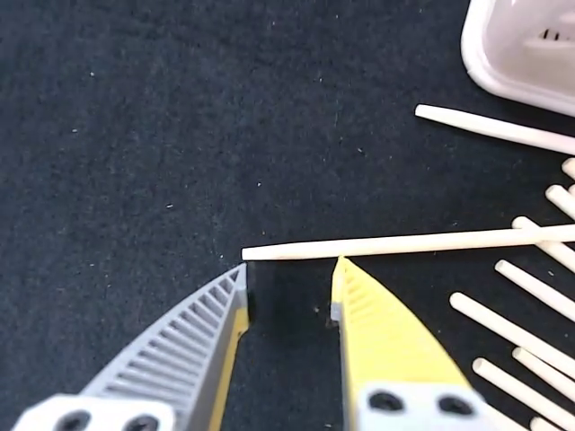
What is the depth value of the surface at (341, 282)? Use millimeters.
The camera is 115 mm from the surface at (341, 282).

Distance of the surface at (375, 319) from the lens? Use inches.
It's 3.9 in away.

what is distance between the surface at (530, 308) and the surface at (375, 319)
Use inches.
3.0 in or so.

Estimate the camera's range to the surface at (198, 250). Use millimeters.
I'd say 140 mm.

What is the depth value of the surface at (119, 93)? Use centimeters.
It's about 14.1 cm away.

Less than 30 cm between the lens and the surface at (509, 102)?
yes

